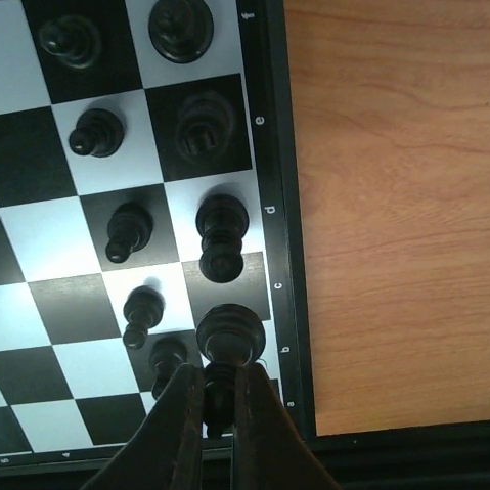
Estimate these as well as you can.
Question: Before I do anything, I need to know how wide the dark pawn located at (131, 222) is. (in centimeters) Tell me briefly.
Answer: Maybe 1.6cm.

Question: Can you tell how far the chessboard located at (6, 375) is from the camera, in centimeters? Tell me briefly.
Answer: Approximately 18.0cm.

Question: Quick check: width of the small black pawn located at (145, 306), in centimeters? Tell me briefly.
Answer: About 1.4cm across.

